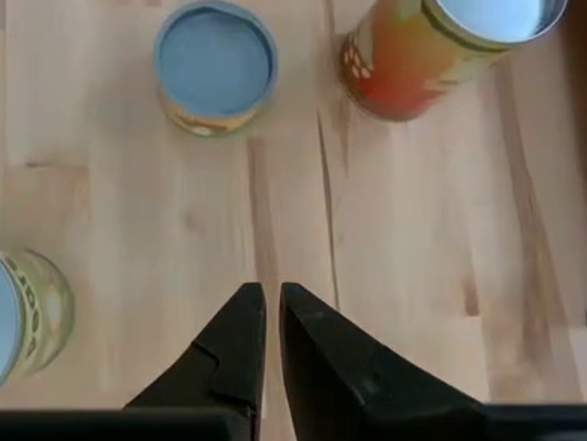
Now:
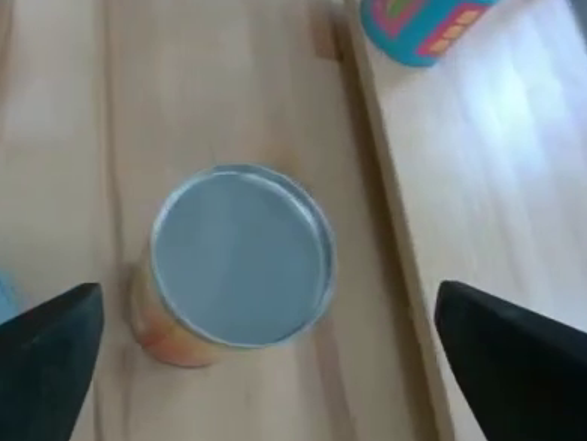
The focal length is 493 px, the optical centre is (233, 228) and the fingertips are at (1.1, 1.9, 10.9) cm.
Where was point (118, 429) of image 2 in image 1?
[339, 160]
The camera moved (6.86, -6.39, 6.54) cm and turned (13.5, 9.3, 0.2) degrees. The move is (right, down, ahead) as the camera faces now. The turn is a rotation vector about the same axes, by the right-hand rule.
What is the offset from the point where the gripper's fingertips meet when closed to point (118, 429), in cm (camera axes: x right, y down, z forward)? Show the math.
In image 1: (339, 160)
Lens distortion: small
Without the rotation = (339, 160) rotated by (-13.5, -9.3, -0.2) degrees = (257, 277)
Shift in y = 277 − 429 = -152 px
Pixels from centre = 277 − 228 = 49 px
Depth = (focal length × move down − pixels from centre × move ahead) / shift = (493 × (-6.39) − 49 × 6.54) / (-152) = (-3150.27 − 320.46) / (-152) = -3470.73 / (-152) = 22.8 cm
Right of the camera = (x − centre x) × depth / focal length = (118 − 233) × 22.8 / 493 = -5.3 cm
Down from the camera = (y − centre y) × depth / focal length = (429 − 228) × 22.8 / 493 = 9.3 cm
Offset = (right, down, depth) − fingertips = (-5.3, 9.3, 22.8) − (1.1, 1.9, 10.9) = (-6.4, 7.4, 11.9) cm
If I closed now, would that point be between the fingertips? no
